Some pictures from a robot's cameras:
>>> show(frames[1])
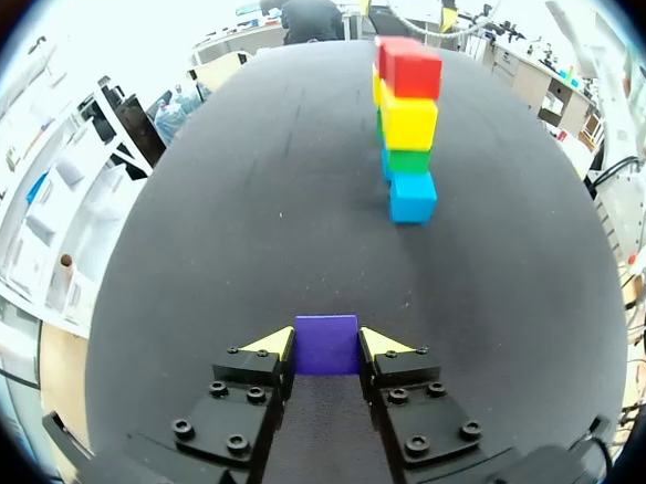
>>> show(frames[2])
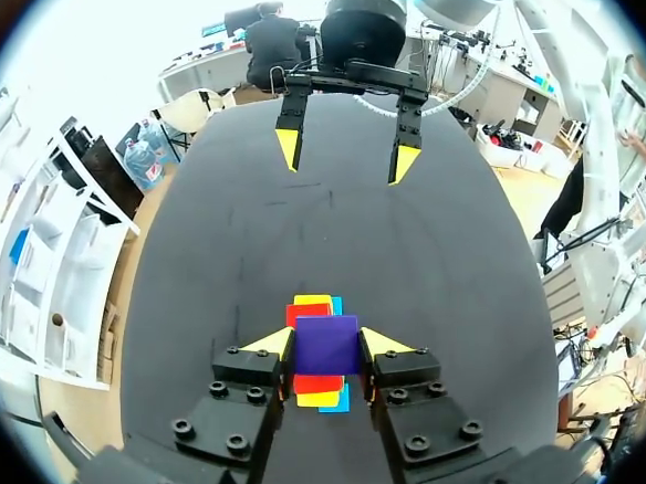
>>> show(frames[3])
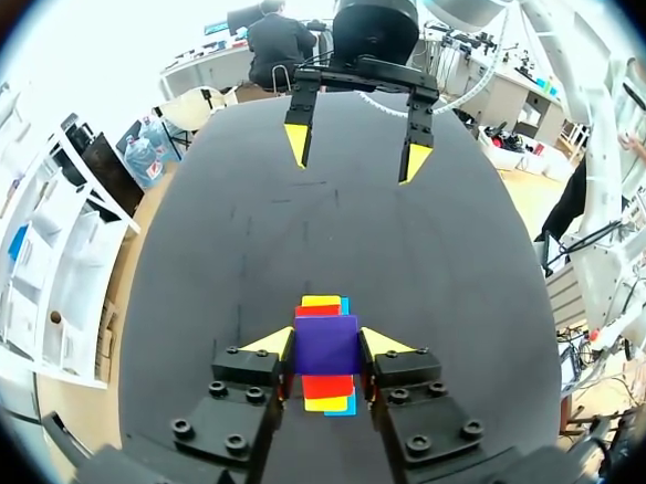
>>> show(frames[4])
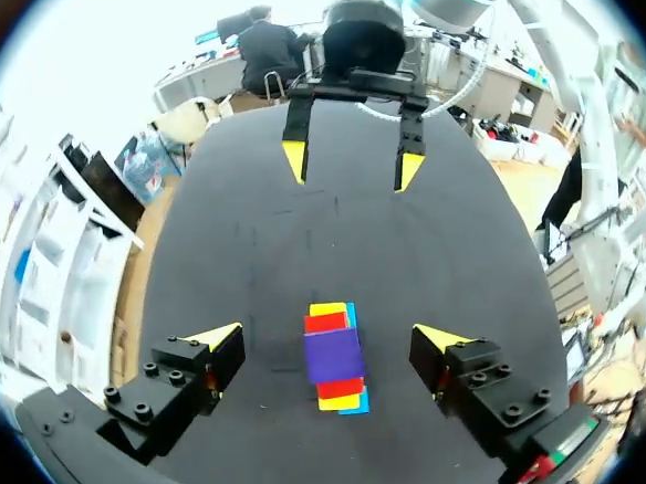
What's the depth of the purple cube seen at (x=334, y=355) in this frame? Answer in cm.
14.4 centimetres from the camera.
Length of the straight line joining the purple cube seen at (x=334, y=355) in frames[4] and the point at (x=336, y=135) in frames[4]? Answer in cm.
Somewhere around 44.3 centimetres.
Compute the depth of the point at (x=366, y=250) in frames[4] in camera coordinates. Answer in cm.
About 31.6 centimetres from the camera.
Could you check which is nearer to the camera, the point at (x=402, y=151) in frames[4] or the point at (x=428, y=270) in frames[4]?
I'd say the point at (x=402, y=151) in frames[4].
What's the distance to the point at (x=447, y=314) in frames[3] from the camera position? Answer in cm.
That's 24.6 centimetres.
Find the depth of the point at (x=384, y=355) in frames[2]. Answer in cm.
Maybe 7.7 centimetres.
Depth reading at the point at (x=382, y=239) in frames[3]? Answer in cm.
Approximately 30.7 centimetres.
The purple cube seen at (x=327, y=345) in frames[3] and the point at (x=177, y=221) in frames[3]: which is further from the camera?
The point at (x=177, y=221) in frames[3] is further.
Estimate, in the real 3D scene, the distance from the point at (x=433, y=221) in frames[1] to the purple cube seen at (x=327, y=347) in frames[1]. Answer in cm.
It comes to 13.5 centimetres.
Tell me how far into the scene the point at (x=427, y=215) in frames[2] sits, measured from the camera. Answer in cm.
32.7 centimetres, roughly.
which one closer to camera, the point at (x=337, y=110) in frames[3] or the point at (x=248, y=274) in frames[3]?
It's the point at (x=248, y=274) in frames[3].
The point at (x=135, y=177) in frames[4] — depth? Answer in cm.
I'd say 136.7 centimetres.
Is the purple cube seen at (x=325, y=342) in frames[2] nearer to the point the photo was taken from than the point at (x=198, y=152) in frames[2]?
Yes.
